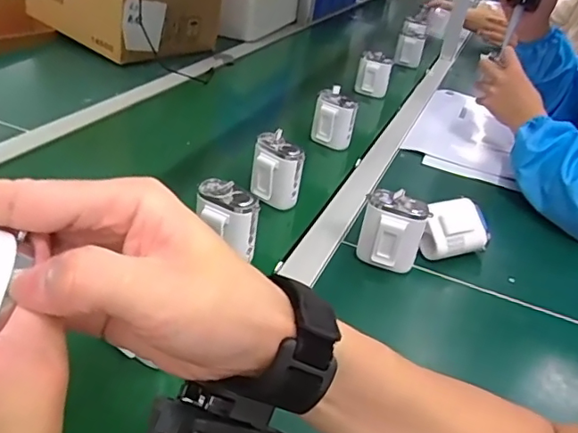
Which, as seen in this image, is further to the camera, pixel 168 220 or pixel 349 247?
pixel 349 247

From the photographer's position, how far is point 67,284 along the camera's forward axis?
0.584 feet

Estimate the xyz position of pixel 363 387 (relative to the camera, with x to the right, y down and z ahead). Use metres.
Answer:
(0.036, 0.083, 0.265)

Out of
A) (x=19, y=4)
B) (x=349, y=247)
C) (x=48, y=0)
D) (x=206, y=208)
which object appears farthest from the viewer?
(x=19, y=4)

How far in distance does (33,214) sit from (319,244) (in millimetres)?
495

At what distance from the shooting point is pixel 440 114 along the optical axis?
44.16 inches

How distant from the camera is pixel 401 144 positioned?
957 mm

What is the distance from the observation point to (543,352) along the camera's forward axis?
609 millimetres

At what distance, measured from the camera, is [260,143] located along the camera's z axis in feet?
2.368

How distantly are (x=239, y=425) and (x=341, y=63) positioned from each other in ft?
4.249

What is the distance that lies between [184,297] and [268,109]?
124.0 cm

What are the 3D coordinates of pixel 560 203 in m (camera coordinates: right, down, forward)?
(0.367, -0.017, 0.741)

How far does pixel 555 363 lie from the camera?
1.984 feet

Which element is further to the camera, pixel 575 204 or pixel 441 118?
pixel 441 118

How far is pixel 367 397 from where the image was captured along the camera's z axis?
26.7cm

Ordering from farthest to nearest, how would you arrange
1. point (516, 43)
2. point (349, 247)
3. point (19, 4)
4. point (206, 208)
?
point (19, 4) > point (516, 43) > point (349, 247) > point (206, 208)

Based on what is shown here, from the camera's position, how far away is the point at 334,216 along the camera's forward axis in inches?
28.65

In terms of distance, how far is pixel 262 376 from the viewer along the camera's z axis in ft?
0.756

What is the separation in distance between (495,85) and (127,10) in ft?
2.285

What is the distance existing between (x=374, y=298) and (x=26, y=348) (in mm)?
495

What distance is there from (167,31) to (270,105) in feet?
1.119

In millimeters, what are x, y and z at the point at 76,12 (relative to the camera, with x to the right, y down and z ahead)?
(-439, -423, 1133)
